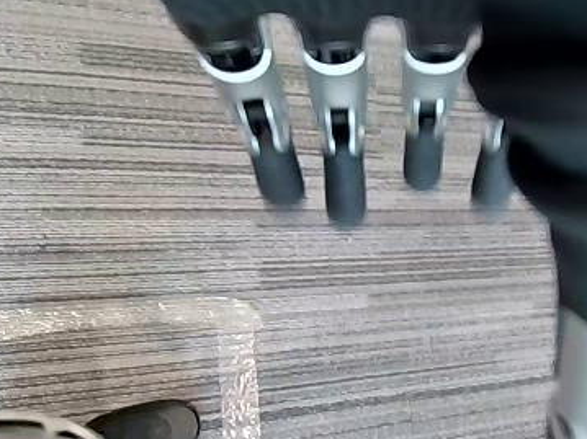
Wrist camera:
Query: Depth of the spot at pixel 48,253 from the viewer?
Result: 0.57 m
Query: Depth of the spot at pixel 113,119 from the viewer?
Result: 0.62 m
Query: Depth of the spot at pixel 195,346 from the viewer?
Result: 0.57 m
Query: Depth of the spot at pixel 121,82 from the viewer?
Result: 0.63 m
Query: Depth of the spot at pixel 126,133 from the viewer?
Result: 0.62 m
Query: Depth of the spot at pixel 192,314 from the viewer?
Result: 0.57 m
